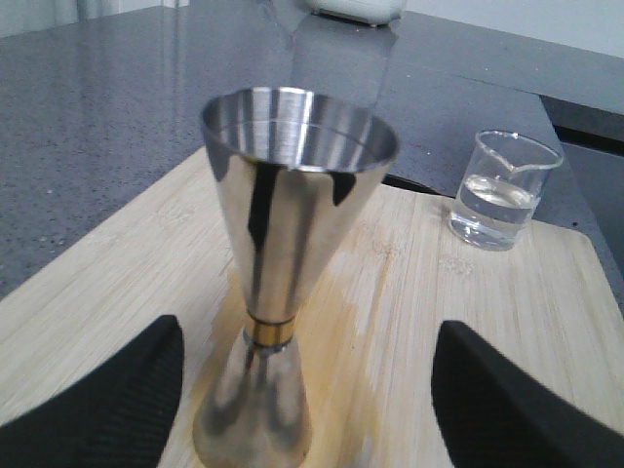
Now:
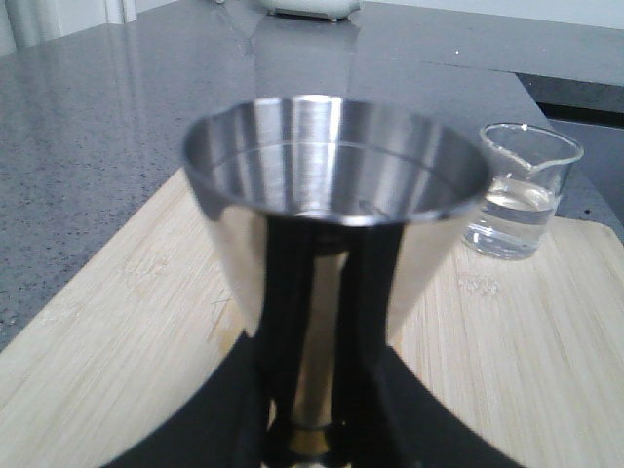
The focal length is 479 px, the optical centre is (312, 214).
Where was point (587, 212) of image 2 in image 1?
[574, 224]
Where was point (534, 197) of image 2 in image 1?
[517, 197]
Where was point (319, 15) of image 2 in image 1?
[359, 19]
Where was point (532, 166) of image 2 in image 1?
[514, 167]
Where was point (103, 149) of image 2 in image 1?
[147, 117]
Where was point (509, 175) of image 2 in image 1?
[498, 176]
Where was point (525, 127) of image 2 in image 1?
[515, 135]
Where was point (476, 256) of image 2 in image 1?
[459, 243]
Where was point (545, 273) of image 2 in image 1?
[518, 265]
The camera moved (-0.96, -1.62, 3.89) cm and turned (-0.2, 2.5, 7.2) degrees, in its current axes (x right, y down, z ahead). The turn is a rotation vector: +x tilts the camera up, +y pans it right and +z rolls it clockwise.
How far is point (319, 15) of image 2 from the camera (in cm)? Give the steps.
In image 1: (359, 19)
Lens distortion: small
Without the rotation = (359, 19) rotated by (0.2, -2.5, -7.2) degrees = (313, 14)
Shift in x = 313 - 319 = -6 px, too small to triangulate
Depth ≈ 91.1 cm
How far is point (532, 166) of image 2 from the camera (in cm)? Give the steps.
In image 1: (514, 167)
Lens distortion: small
Without the rotation = (514, 167) rotated by (0.2, -2.5, -7.2) degrees = (483, 143)
Shift in x = 483 - 532 = -49 px
Pixels from centre = 483 - 312 = 171 px
Depth = (focal length * move right - pixels from centre * move ahead) / shift = (479 * (-0.96) - 171 * 3.89) / (-49) = (-459.84 - 665.19) / (-49) = -1125.03 / (-49) = 23.0 cm
